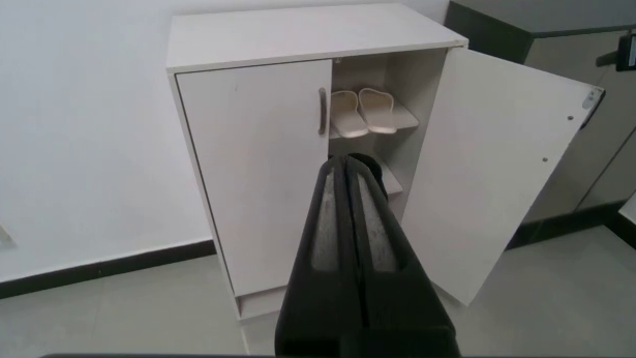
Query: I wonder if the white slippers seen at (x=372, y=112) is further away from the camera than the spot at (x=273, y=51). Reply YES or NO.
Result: YES
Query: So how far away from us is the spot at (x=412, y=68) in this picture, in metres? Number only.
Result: 0.742
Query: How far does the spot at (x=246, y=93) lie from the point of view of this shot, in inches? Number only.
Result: 19.9
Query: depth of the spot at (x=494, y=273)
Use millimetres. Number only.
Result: 1111
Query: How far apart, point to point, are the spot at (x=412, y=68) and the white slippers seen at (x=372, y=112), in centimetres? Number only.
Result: 12.7
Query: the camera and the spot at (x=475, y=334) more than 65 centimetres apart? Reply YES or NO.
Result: YES
